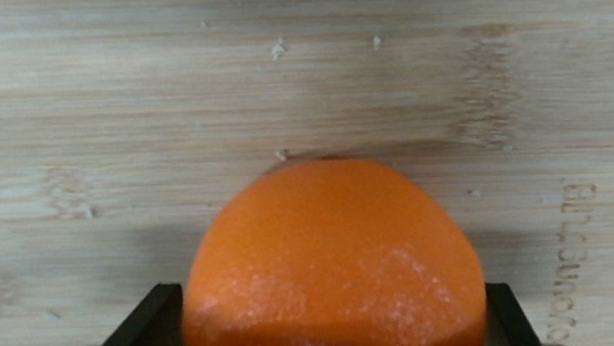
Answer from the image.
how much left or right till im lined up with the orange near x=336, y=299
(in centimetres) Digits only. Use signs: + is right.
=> +0.4
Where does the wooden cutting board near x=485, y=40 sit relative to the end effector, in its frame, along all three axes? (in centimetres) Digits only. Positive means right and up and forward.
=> [+4.2, +7.9, -1.8]
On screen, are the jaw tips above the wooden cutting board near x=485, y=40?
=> no
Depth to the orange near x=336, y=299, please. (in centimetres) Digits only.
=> 11.0
